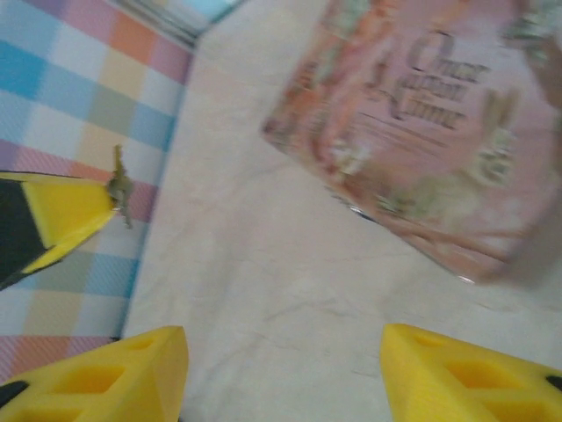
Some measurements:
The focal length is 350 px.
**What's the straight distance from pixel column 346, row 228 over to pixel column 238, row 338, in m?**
0.199 m

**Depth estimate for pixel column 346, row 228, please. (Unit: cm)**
34.3 cm

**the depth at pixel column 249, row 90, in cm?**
55.4 cm

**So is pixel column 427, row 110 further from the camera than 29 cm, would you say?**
nope

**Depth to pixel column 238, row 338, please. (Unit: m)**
0.423 m

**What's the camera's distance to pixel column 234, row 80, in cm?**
60.4 cm

